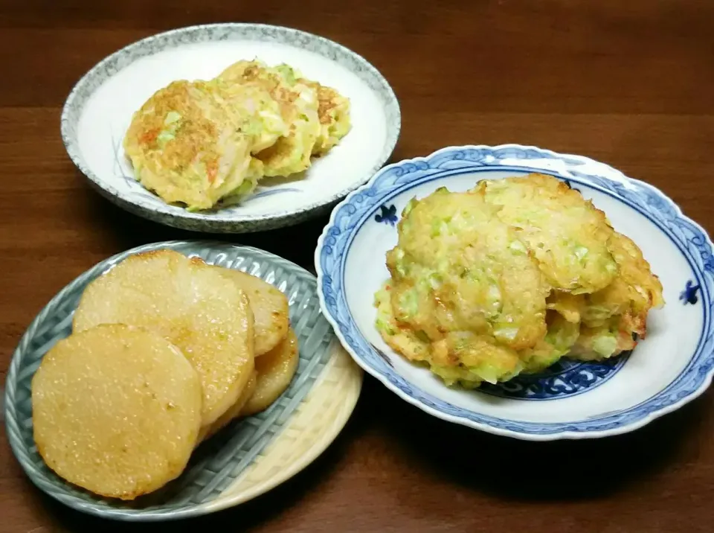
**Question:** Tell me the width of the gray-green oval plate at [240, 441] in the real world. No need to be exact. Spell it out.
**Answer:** Seven inches.

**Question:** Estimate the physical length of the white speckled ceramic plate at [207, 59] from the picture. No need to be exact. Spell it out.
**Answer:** Nine inches.

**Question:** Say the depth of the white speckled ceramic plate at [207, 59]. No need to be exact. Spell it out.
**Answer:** Twenty-eight inches.

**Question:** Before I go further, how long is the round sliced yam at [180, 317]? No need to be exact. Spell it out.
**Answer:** Three inches.

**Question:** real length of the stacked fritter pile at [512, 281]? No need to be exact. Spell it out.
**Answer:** Five inches.

